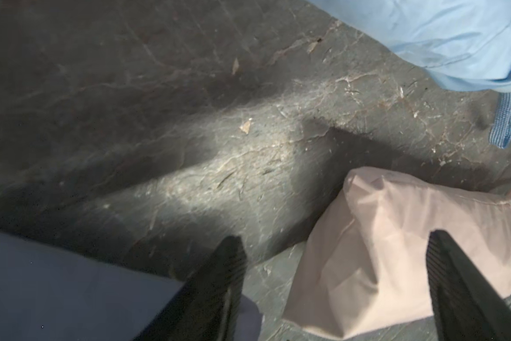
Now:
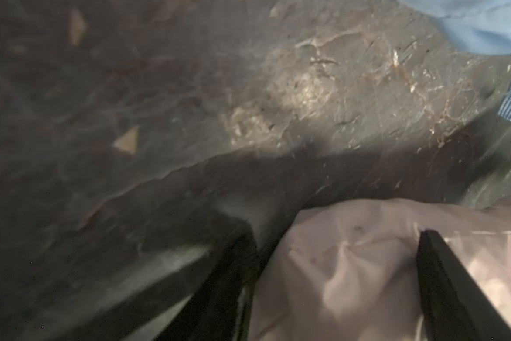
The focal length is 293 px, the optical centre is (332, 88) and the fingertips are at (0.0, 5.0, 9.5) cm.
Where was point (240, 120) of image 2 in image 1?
[302, 122]
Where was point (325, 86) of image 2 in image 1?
[352, 107]
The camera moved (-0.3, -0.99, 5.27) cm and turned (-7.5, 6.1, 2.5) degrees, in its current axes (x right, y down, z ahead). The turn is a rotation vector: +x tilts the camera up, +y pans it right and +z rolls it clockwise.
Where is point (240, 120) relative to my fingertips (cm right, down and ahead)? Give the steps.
Match in image 1: (302, 122)
Lens distortion: small
Corrected for the turn = (302, 122) rotated by (7.5, -6.1, -2.5) degrees = (271, 86)
Parallax in y = 86 - 120 = -34 px
Pixels from centre = 86 - 88 = -2 px
Depth = (focal length · move down - pixels from centre · move ahead) / parallax = (293 · (-0.99) - (-2) · 5.27) / (-34) = (-290.07 - (-10.54)) / (-34) = -279.53 / (-34) = 8.2 cm
Right of the camera = (x - centre x) · depth / focal length = (240 - 332) · 8.2 / 293 = -2.6 cm
Down from the camera = (y - centre y) · depth / focal length = (120 - 88) · 8.2 / 293 = 0.9 cm
From the fingertips = (right, down, depth) - fingertips = (-2.6, 0.9, 8.2) - (0.0, 5.0, 9.5) = (-2.6, -4.1, -1.3) cm
Would closing now pinch that exact spot? no
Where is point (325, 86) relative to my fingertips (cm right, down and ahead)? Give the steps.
Match in image 1: (352, 107)
Lens distortion: small, but non-square pixels can throw off triangulation
Depth ≈ 9.2 cm
Right of the camera = (x - centre x) · depth / focal length = (325 - 332) · 9.2 / 293 = -0.2 cm
Down from the camera = (y - centre y) · depth / focal length = (86 - 88) · 9.2 / 293 = -0.1 cm
From the fingertips = (right, down, depth) - fingertips = (-0.2, -0.1, 9.2) - (0.0, 5.0, 9.5) = (-0.2, -5.1, -0.3) cm
Would closing now pinch that exact spot? no
